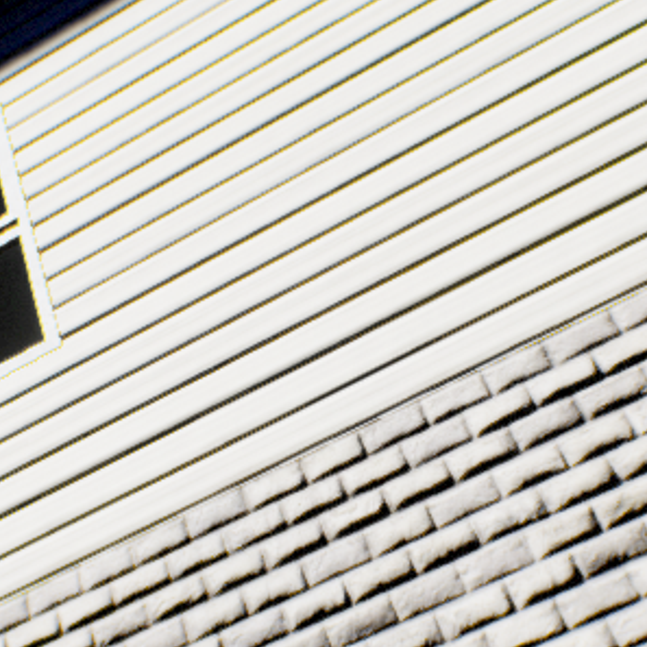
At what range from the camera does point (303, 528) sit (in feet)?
8.44

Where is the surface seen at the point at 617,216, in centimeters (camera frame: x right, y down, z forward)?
(111, -40, 262)

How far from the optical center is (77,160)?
11.9ft

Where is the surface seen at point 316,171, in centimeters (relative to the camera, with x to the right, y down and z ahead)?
(-2, -66, 314)

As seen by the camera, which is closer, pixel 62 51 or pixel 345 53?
pixel 345 53

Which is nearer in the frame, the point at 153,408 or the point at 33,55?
the point at 153,408

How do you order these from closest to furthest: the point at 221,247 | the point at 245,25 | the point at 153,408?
1. the point at 153,408
2. the point at 221,247
3. the point at 245,25

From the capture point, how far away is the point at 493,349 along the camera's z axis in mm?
2591

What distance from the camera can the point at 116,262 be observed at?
331 cm

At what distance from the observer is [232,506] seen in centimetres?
269

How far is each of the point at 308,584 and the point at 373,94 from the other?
2.11m

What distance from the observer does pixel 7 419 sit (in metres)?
3.19

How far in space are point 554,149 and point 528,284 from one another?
1.93 ft

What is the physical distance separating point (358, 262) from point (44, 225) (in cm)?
166

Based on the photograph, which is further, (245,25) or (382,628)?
(245,25)

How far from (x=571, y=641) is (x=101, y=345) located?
2.26 meters

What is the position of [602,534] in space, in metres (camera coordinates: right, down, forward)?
(0.93, 0.71, 2.24)

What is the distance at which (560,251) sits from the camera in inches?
104

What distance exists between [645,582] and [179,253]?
230cm

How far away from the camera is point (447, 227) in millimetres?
2834

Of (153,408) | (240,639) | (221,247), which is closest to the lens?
(240,639)

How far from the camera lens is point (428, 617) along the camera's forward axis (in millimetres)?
2320

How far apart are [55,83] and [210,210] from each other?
1.34 meters
